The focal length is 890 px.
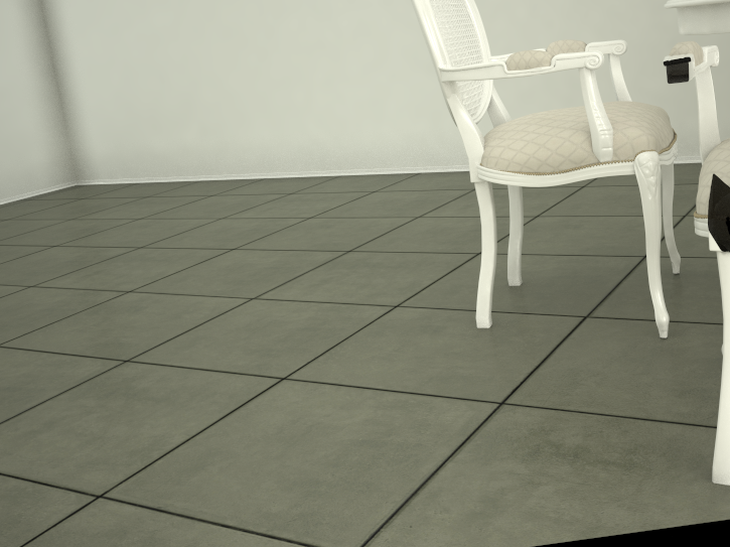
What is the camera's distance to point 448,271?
3123 mm

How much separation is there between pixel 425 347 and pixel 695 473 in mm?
937

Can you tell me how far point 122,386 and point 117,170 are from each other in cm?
464

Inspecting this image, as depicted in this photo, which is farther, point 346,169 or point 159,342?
point 346,169

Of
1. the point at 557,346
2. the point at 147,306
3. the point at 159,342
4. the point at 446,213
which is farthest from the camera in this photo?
the point at 446,213

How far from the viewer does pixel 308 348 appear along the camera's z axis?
2.55m

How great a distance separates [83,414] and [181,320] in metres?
0.72

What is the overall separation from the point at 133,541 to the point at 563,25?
12.4 feet

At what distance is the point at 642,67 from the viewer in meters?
4.49

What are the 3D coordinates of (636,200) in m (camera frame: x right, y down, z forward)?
(1.18, -0.31, 3.80)

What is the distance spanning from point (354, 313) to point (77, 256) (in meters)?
2.01

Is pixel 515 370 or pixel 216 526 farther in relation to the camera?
pixel 515 370

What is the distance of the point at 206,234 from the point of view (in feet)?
14.4

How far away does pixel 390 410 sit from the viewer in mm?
2056

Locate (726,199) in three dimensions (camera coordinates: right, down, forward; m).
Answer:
(0.61, -0.12, 1.47)

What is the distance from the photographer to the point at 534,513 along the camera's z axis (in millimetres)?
1559

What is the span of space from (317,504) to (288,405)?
49 cm

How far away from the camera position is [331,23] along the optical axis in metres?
5.41

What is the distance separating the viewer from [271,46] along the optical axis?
5.70m

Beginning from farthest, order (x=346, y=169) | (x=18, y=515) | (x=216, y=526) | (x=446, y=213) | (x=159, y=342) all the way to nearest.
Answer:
1. (x=346, y=169)
2. (x=446, y=213)
3. (x=159, y=342)
4. (x=18, y=515)
5. (x=216, y=526)

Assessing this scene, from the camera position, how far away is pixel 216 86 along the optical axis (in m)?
6.04

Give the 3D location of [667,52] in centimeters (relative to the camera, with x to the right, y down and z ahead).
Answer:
(154, -112, 440)
